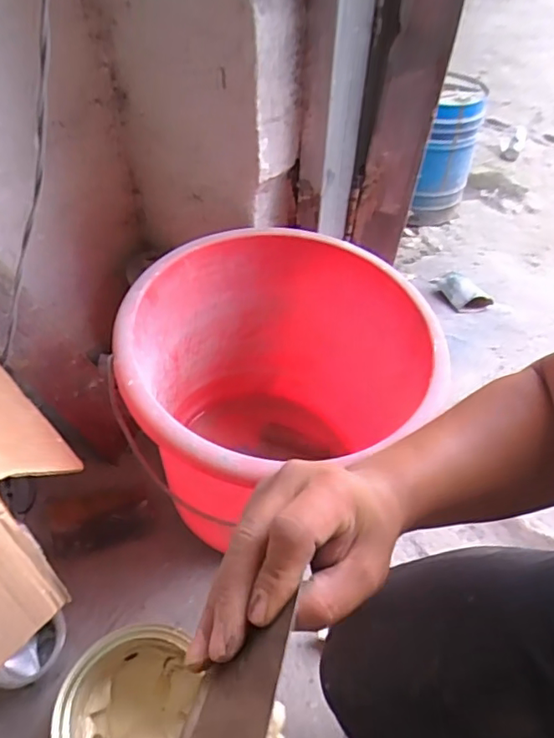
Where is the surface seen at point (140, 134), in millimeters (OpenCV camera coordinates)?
(-201, -345, 827)

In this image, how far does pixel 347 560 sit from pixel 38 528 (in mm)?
672

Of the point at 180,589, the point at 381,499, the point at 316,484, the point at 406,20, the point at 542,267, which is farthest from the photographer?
the point at 542,267

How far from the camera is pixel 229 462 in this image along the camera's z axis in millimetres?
520

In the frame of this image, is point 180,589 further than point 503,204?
No

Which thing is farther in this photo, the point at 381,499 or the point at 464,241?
the point at 464,241

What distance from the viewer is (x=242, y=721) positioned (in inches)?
8.25

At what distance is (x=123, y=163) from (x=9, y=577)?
23.83 inches

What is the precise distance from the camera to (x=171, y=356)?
2.597 feet

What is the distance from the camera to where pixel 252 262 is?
77.4 centimetres

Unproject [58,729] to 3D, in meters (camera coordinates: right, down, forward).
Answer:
(-0.209, 0.345, 0.540)

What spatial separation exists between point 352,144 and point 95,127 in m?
0.358

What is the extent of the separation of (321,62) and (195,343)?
40.3 cm

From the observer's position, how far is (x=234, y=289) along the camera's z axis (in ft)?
2.633

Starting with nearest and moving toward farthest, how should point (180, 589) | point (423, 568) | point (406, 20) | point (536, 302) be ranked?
point (423, 568), point (406, 20), point (180, 589), point (536, 302)

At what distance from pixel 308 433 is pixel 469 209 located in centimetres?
138.9

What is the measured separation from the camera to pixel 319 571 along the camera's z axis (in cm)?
27.3

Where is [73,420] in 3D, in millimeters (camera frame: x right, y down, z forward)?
(-302, 76, 834)

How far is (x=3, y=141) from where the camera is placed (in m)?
0.682

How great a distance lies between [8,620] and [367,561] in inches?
14.48

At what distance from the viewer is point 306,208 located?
0.805 m

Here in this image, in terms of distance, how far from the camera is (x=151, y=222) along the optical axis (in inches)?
37.56

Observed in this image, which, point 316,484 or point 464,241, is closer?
point 316,484
